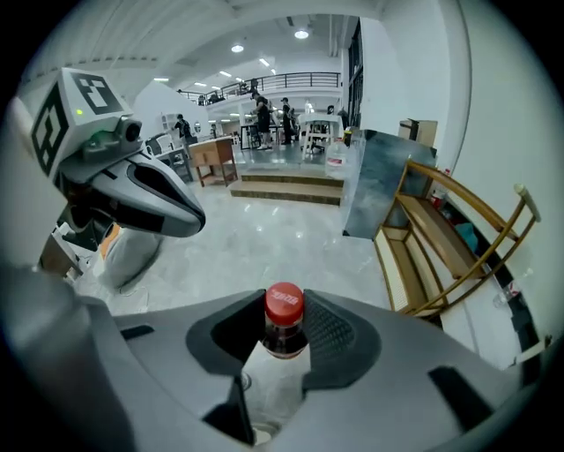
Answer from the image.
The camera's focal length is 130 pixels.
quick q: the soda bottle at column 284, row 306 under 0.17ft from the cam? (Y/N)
N

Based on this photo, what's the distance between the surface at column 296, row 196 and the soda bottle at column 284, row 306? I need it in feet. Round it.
Roughly 5ft

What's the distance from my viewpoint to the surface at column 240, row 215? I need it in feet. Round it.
Roughly 5ft

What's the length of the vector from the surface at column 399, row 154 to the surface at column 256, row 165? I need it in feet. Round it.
Roughly 7ft

